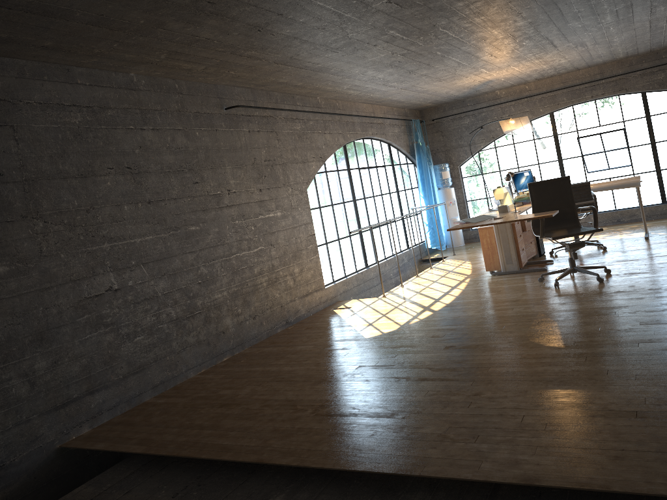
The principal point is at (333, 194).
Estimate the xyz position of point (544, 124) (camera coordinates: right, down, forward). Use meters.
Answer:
(8.65, -2.86, 23.61)

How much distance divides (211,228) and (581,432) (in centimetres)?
351

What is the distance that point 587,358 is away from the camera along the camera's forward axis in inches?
136

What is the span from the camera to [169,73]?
4.85m

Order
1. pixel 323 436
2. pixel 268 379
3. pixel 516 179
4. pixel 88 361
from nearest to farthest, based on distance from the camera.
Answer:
pixel 323 436
pixel 88 361
pixel 268 379
pixel 516 179

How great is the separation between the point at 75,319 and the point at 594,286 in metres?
4.33

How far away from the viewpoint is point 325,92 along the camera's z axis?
7.01m

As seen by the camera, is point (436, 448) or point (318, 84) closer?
point (436, 448)

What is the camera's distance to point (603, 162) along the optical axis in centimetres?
2069

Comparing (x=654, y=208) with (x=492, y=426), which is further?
(x=654, y=208)

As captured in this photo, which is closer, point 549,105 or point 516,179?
point 516,179

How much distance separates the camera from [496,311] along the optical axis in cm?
498

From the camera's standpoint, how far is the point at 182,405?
13.1ft

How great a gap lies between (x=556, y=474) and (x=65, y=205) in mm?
3358

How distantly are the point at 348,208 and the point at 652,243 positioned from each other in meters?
27.6

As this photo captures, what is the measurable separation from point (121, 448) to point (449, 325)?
8.76ft

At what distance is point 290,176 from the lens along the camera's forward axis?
21.1 ft

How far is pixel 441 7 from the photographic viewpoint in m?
4.43

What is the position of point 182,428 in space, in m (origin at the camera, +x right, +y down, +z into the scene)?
(-0.93, 1.44, 3.54)

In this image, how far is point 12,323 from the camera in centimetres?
350

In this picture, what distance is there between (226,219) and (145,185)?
976mm

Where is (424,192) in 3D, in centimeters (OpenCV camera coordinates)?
(152, -3, 961)

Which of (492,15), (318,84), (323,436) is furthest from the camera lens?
(318,84)
